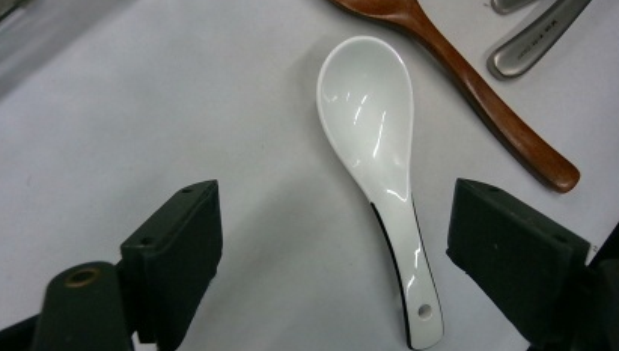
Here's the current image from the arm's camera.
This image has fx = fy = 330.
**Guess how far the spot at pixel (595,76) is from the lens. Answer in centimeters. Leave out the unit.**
17.2

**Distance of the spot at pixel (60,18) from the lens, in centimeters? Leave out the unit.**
13.9

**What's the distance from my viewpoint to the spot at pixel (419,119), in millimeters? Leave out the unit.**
156

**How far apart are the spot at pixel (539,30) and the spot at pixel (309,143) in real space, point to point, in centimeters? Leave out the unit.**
13.3

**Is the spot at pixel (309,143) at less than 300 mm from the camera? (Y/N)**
Y

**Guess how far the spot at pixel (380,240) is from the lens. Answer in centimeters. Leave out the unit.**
14.7

